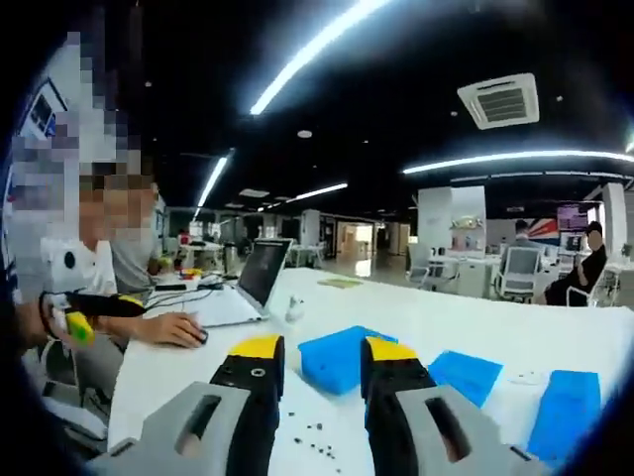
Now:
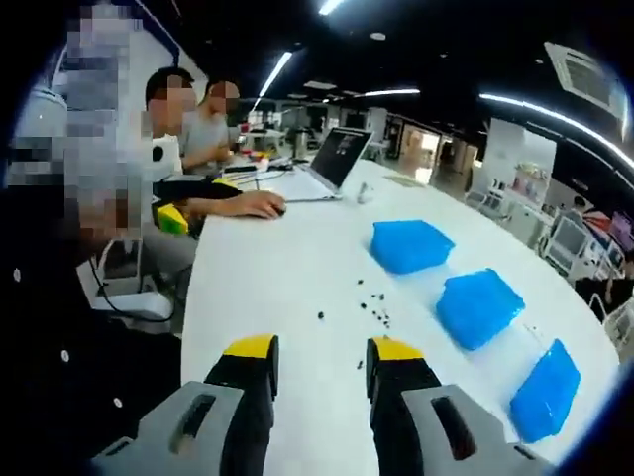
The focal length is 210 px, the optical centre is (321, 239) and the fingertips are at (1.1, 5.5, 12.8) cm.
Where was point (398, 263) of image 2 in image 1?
[335, 382]
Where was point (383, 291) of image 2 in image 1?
[320, 419]
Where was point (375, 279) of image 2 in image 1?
[310, 407]
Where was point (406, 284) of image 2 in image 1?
[348, 403]
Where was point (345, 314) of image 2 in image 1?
[275, 454]
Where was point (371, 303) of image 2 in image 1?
[308, 436]
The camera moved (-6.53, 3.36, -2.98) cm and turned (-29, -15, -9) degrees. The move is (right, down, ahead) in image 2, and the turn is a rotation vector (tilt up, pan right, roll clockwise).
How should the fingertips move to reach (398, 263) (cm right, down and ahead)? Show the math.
Match in image 1: (335, 382)
Lens distortion: too large to triangulate
Estimated depth ≈ 36.3 cm
Right of the camera ≈ 14.1 cm
Down from the camera ≈ 4.4 cm
From the fingertips = (right, down, depth) − fingertips = (14.1, 4.4, 36.3) − (1.1, 5.5, 12.8) = (13.0, -1.1, 23.5) cm
Between the fingers? no
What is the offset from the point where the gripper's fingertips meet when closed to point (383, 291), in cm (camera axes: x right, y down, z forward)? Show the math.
Match in image 1: (320, 419)
Lens distortion: too large to triangulate
Estimated depth ≈ 32.9 cm
Right of the camera ≈ 10.3 cm
Down from the camera ≈ 8.6 cm
From the fingertips = (right, down, depth) − fingertips = (10.3, 8.6, 32.9) − (1.1, 5.5, 12.8) = (9.2, 3.1, 20.1) cm
Between the fingers? no
